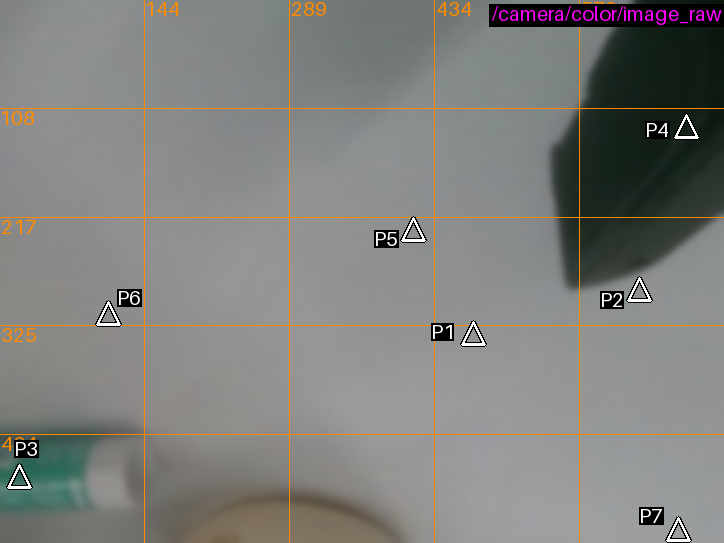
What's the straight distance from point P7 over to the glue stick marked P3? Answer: Around 243 millimetres
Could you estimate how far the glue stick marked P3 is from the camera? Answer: Around 213 millimetres
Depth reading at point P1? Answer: Around 190 millimetres
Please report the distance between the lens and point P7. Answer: Around 246 millimetres
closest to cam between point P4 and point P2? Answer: Point P4
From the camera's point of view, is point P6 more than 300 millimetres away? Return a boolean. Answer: False
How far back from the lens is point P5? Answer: Around 168 millimetres
